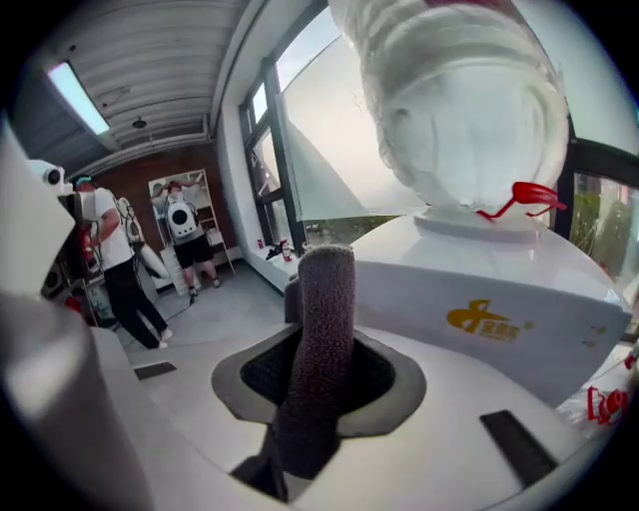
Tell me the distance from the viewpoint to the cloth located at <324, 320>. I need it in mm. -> 75
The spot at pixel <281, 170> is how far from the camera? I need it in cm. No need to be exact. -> 129
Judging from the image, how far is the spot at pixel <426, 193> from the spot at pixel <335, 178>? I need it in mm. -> 961
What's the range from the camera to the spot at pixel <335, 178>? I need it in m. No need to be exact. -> 0.99
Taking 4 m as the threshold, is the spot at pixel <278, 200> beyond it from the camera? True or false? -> false
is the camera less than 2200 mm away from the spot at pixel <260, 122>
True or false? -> true
